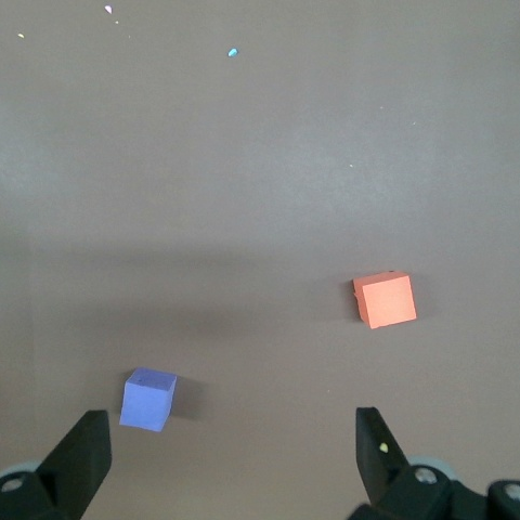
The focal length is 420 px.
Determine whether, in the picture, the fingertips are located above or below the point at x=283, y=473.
The fingertips appear above the point at x=283, y=473 in the picture.
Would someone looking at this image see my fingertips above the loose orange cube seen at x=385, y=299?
No.
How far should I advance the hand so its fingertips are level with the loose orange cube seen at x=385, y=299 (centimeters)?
About 37.3 cm, forward only.
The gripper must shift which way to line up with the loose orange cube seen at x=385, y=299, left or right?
For the loose orange cube seen at x=385, y=299, it's right.
